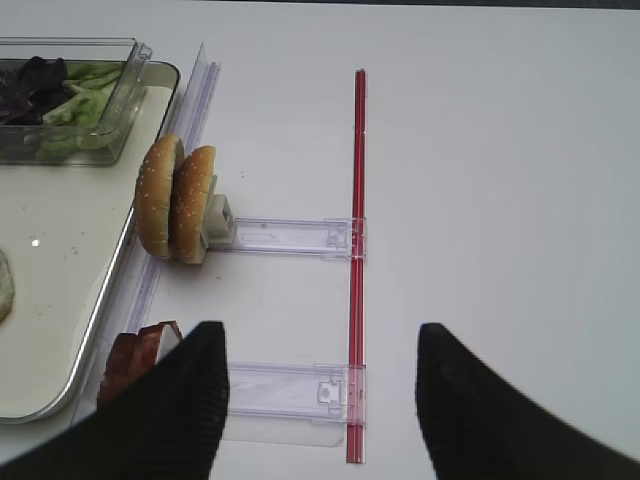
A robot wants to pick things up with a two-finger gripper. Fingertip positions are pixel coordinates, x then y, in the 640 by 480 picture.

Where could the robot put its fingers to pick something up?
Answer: [[134, 185], [229, 201]]

